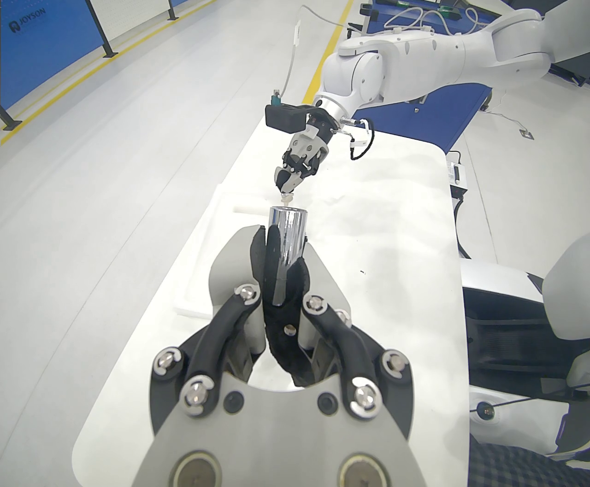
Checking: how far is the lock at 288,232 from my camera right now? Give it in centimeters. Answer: 11.7 centimeters
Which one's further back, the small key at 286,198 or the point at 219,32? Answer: the point at 219,32
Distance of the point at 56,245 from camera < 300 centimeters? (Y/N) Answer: Y
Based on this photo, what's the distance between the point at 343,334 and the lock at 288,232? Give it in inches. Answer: 2.3 inches
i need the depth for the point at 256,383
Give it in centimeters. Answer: 36.1 centimeters
